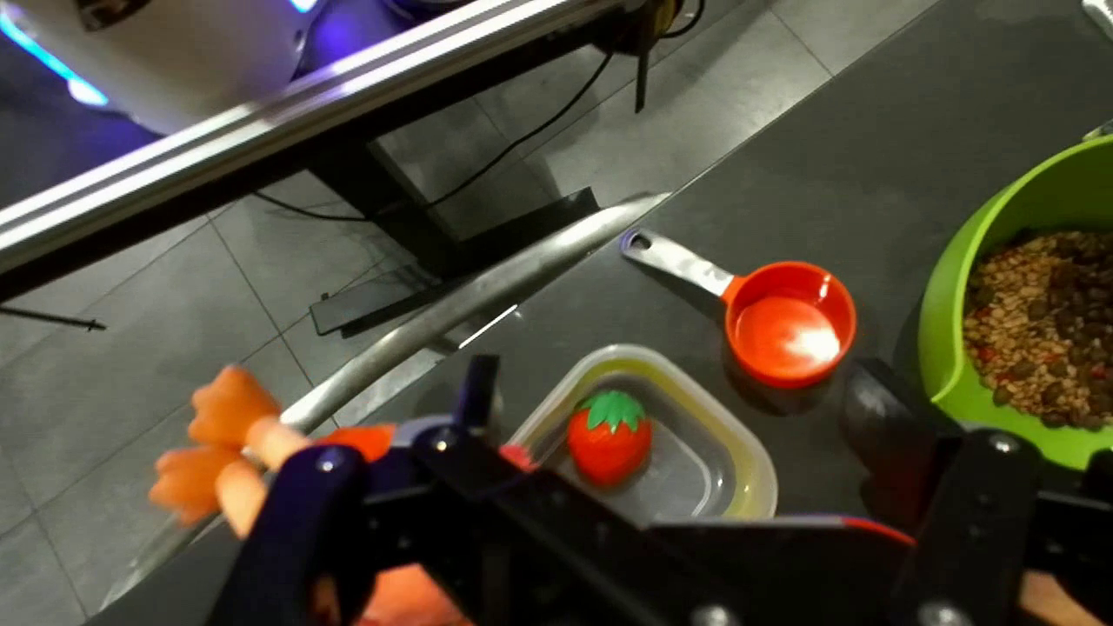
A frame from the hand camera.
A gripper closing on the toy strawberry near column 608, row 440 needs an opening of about 44 millimetres.
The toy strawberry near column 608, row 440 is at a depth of 314 millimetres.
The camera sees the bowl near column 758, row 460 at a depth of 285 millimetres.
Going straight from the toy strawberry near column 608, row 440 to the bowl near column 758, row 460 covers 71 millimetres.
